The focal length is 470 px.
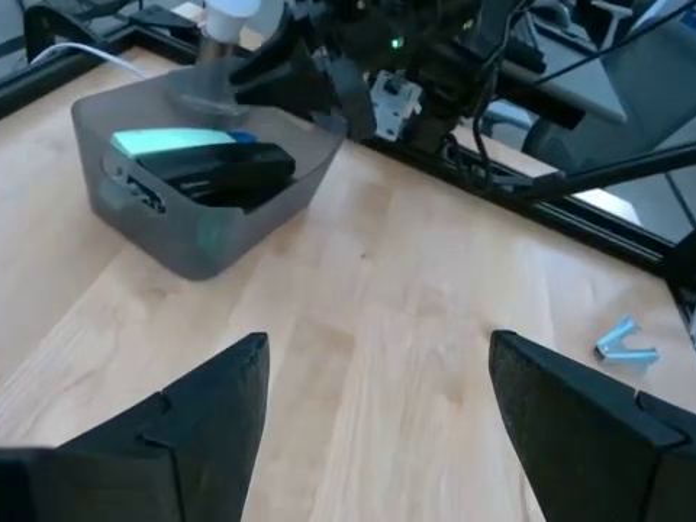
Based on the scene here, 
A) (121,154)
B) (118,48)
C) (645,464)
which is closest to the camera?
(645,464)

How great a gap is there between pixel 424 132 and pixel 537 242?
18.5cm

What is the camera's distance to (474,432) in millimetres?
342

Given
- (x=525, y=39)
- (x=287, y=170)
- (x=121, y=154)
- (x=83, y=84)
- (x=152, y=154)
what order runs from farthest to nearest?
(x=525, y=39) > (x=83, y=84) > (x=287, y=170) > (x=152, y=154) > (x=121, y=154)

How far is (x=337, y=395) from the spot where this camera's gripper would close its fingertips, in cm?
22.6

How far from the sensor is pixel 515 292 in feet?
1.559

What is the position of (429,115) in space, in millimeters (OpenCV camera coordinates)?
(95, -169, 550)

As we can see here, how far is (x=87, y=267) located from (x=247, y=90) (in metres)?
0.184

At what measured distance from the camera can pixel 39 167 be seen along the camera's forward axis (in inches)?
14.46

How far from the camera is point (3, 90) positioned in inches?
15.28

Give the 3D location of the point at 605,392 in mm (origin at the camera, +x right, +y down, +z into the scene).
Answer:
(41, 21, 74)

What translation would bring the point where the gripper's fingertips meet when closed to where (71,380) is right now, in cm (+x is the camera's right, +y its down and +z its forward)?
(-16.8, 4.9, 15.7)

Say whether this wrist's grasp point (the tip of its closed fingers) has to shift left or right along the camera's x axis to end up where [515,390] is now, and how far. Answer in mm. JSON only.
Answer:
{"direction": "right", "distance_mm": 27}

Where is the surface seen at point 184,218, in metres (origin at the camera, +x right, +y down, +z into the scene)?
(-0.105, -0.028, 0.300)

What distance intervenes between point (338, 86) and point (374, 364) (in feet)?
0.661

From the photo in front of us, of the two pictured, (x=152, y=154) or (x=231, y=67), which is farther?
(x=231, y=67)

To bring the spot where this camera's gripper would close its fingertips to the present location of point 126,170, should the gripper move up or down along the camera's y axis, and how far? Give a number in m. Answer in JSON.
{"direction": "up", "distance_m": 0.079}

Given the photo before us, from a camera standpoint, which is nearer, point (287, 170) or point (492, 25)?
point (287, 170)

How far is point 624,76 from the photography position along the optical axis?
1.236 meters

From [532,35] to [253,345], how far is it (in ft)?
3.221

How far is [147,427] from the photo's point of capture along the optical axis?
2.45 inches

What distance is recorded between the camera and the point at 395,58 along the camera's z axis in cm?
38.3

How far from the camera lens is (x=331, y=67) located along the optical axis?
1.092ft

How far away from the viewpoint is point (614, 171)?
0.531 meters

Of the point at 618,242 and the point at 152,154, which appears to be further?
the point at 618,242

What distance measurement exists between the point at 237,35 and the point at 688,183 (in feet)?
12.612

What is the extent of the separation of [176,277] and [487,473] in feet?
0.856
